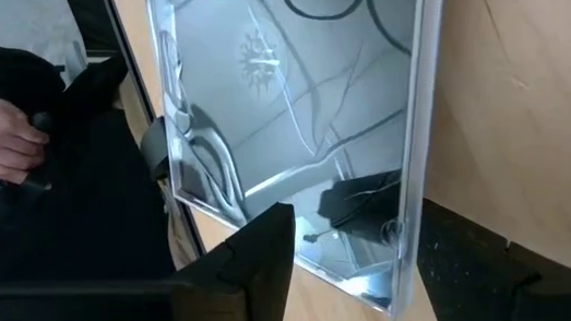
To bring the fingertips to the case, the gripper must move 1.8 centimeters left, 4.0 centimeters up and 2.5 centimeters forward.
